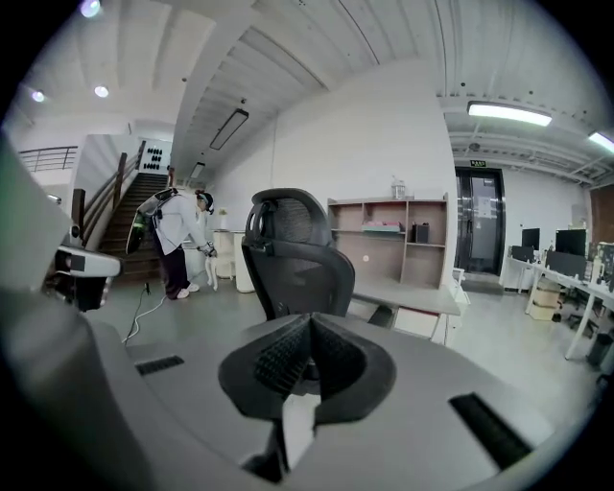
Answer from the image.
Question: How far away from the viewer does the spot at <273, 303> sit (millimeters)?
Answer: around 657 mm

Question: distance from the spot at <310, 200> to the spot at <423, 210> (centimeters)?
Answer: around 118.2 cm

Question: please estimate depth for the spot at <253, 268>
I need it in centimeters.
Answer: around 64.9 cm

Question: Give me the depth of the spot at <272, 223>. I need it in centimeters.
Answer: around 47.8 cm

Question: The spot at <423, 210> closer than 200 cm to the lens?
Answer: yes

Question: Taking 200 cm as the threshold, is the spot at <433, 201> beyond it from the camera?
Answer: no

